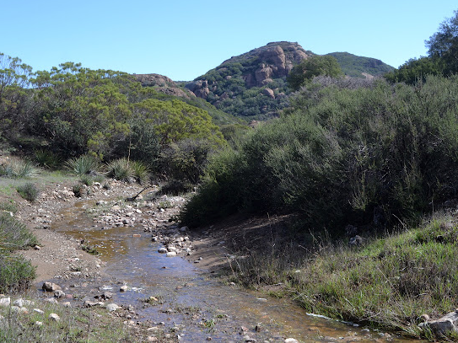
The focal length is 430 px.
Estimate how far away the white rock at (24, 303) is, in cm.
575.4
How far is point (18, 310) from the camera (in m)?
5.295
